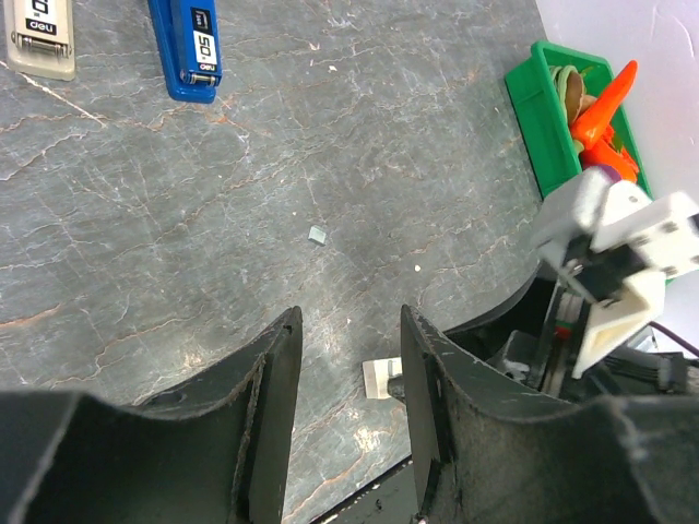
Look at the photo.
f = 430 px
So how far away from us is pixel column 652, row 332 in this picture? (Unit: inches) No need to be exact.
28 inches
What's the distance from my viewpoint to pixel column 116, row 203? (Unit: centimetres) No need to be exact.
26 centimetres
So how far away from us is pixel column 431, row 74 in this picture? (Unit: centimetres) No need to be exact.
49 centimetres
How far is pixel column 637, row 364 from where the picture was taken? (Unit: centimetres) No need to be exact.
19 centimetres
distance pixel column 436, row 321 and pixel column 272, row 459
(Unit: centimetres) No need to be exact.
33 centimetres
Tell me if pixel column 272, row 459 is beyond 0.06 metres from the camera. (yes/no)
Yes
